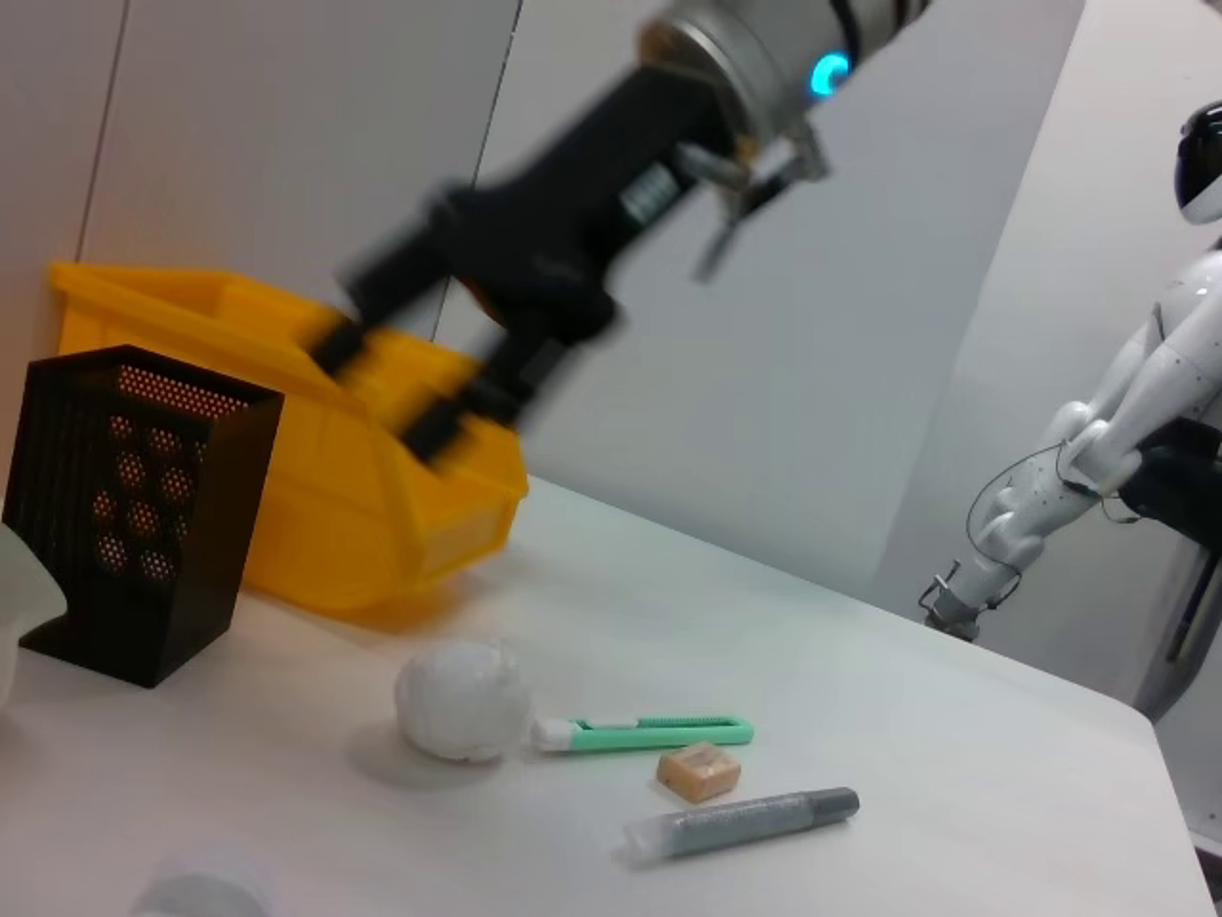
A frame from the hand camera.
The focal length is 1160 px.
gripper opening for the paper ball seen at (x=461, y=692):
5 cm
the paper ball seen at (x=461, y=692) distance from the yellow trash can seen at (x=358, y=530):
12 cm
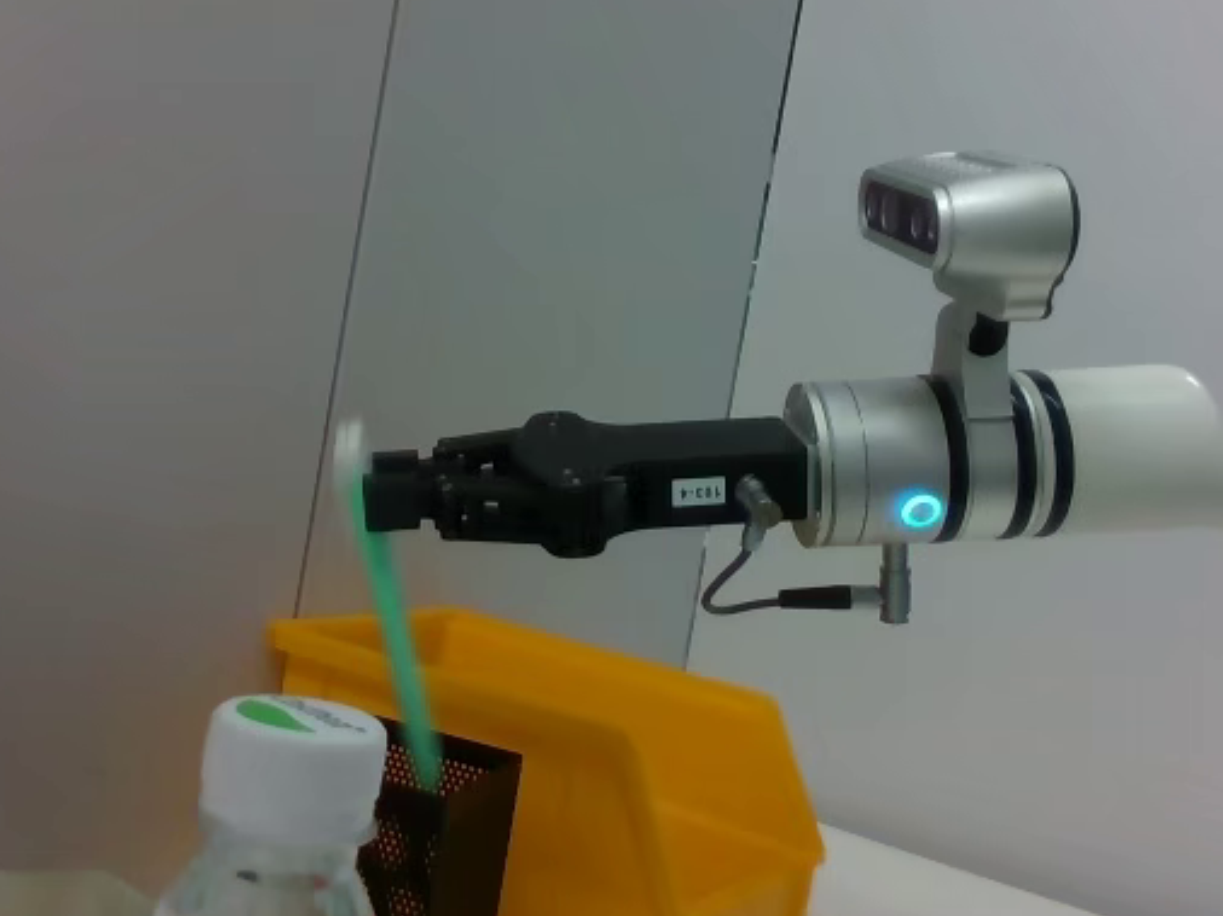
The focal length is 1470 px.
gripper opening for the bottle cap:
3 cm
